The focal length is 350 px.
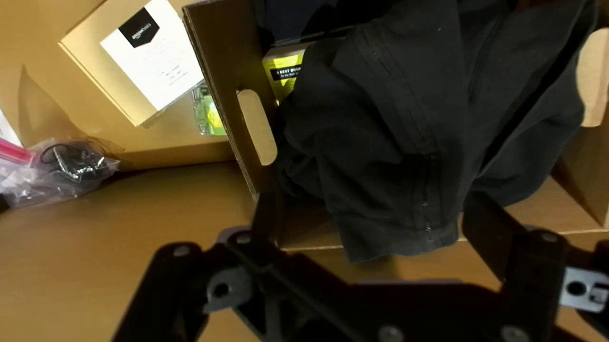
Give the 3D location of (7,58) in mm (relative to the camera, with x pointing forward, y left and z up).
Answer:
(595, 508, 193)

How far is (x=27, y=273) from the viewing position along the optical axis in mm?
515

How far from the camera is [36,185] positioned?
0.651 m

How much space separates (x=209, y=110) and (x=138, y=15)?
171 millimetres

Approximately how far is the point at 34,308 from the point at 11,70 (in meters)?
0.413

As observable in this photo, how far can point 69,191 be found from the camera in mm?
656

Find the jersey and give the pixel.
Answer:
(404, 118)

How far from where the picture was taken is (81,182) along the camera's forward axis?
2.147 feet

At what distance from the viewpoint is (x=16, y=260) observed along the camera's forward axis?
0.542 metres

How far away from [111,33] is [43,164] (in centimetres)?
28.7

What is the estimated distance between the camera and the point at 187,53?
1.793 feet

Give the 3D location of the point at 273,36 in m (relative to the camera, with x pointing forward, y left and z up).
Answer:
(0.523, 0.049, 0.204)

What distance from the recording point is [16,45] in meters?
0.581

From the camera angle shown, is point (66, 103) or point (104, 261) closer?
point (104, 261)

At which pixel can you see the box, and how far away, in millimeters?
(221, 71), 371 millimeters

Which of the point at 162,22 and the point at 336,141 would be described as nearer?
the point at 336,141

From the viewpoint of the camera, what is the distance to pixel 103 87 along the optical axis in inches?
22.85

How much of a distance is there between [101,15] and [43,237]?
372 mm

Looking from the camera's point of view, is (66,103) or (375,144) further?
(66,103)
